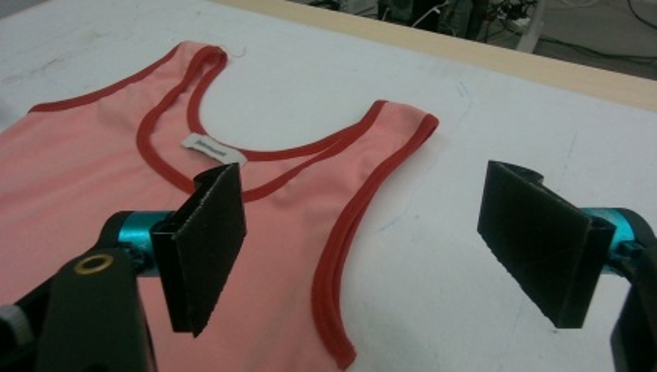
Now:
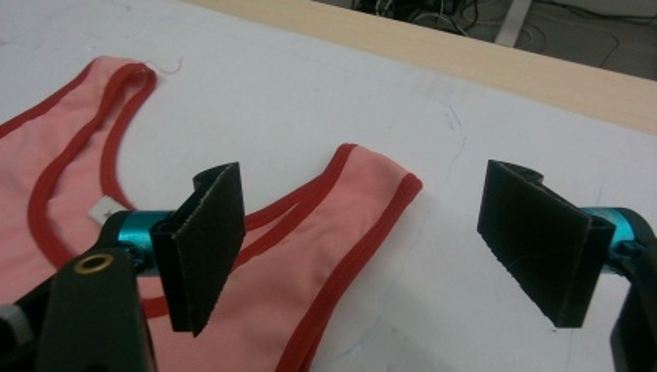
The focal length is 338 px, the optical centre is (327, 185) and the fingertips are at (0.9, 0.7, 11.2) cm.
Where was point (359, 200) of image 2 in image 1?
[389, 133]
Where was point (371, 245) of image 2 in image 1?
[399, 158]
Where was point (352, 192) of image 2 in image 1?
[384, 130]
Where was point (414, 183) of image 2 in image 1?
[433, 120]
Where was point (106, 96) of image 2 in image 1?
[190, 68]
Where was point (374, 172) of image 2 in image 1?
[401, 117]
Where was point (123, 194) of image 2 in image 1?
[206, 132]
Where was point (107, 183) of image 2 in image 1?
[194, 125]
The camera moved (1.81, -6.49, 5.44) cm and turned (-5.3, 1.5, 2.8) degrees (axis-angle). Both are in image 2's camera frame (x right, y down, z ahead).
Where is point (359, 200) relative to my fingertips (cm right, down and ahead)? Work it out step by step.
Same point in image 1: (389, 133)
Lens distortion: small
Corrected for the turn = (389, 133) rotated by (5.3, -1.5, -2.8) degrees = (378, 98)
Parallax in y = 98 − 200 = -102 px
Pixels from centre = 98 − 185 = -87 px
Depth = (focal length × move down − pixels from centre × move ahead) / parallax = (338 × (-6.49) − (-87) × 5.44) / (-102) = (-2193.62 − (-473.28)) / (-102) = -1720.34 / (-102) = 16.9 cm
Right of the camera = (x − centre x) × depth / focal length = (359 − 327) × 16.9 / 338 = 1.6 cm
Down from the camera = (y − centre y) × depth / focal length = (200 − 185) × 16.9 / 338 = 0.7 cm
From the fingertips = (right, down, depth) − fingertips = (1.6, 0.7, 16.9) − (0.9, 0.7, 11.2) = (0.7, 0.0, 5.7) cm
If I closed now, would that point be between the fingertips? no
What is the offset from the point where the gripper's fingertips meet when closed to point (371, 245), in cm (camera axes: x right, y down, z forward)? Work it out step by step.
Same point in image 1: (399, 158)
Lens distortion: small
Corrected for the turn = (399, 158) rotated by (5.3, -1.5, -2.8) degrees = (388, 123)
Parallax in y = 123 − 245 = -122 px
Pixels from centre = 123 − 185 = -62 px
Depth = (focal length × move down − pixels from centre × move ahead) / parallax = (338 × (-6.49) − (-62) × 5.44) / (-122) = (-2193.62 − (-337.28)) / (-122) = -1856.34 / (-122) = 15.2 cm
Right of the camera = (x − centre x) × depth / focal length = (371 − 327) × 15.2 / 338 = 2.0 cm
Down from the camera = (y − centre y) × depth / focal length = (245 − 185) × 15.2 / 338 = 2.7 cm
From the fingertips = (right, down, depth) − fingertips = (2.0, 2.7, 15.2) − (0.9, 0.7, 11.2) = (1.1, 2.0, 4.0) cm
If I closed now, would that point be between the fingertips? no
